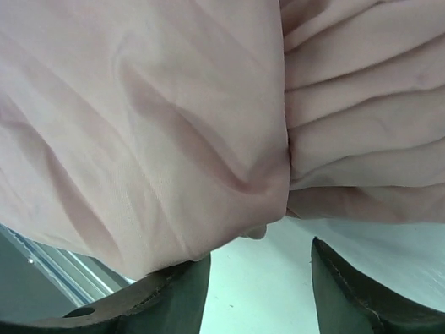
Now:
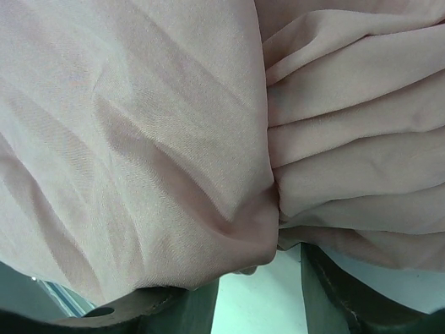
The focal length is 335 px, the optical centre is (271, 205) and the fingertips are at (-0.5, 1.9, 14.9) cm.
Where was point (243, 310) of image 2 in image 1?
[249, 277]
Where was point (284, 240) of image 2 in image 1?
[294, 202]
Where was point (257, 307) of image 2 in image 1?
[262, 273]
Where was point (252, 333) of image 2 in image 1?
[258, 298]
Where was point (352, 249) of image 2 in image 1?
[357, 206]
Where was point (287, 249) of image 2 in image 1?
[294, 214]
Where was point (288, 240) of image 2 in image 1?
[297, 202]
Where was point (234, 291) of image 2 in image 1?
[241, 257]
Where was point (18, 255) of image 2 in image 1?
[34, 217]
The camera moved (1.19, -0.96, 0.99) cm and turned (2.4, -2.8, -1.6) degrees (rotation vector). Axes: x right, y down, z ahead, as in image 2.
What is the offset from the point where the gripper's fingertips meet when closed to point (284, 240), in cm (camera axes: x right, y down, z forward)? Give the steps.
Same point in image 1: (294, 202)
Lens distortion: small
With the camera's turn undone = (294, 202) rotated by (-2.4, 2.8, 1.6) degrees = (310, 217)
Shift in x = 310 - 284 = 26 px
Pixels from centre = 310 - 271 = 39 px
Depth = (focal length · move right - pixels from centre · move ahead) / shift = (335 · 1.19 - 39 · 0.99) / 26 = (398.65 - 38.61) / 26 = 360.04 / 26 = 13.8 cm
Right of the camera = (x - centre x) · depth / focal length = (284 - 271) · 13.8 / 335 = 0.5 cm
Down from the camera = (y - centre y) · depth / focal length = (240 - 205) · 13.8 / 335 = 1.4 cm
From the fingertips = (right, down, depth) - fingertips = (0.5, 1.4, 13.8) - (-0.5, 1.9, 14.9) = (1.0, -0.5, -1.1) cm
If I closed now, would that point be between the fingertips? maybe
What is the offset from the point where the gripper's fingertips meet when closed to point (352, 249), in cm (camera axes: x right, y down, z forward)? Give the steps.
Same point in image 1: (357, 206)
Lens distortion: small
With the camera's turn undone = (357, 206) rotated by (-2.4, 2.8, 1.6) degrees = (375, 223)
Shift in y = 223 - 249 = -26 px
Pixels from centre = 223 - 205 = 18 px
Depth = (focal length · move down - pixels from centre · move ahead) / shift = (335 · (-0.96) - 18 · 0.99) / (-26) = (-321.6 - 17.82) / (-26) = -339.42 / (-26) = 13.1 cm
Right of the camera = (x - centre x) · depth / focal length = (352 - 271) · 13.1 / 335 = 3.2 cm
Down from the camera = (y - centre y) · depth / focal length = (249 - 205) · 13.1 / 335 = 1.7 cm
From the fingertips = (right, down, depth) - fingertips = (3.2, 1.7, 13.1) - (-0.5, 1.9, 14.9) = (3.7, -0.2, -1.8) cm
If I closed now, would that point be between the fingertips? maybe
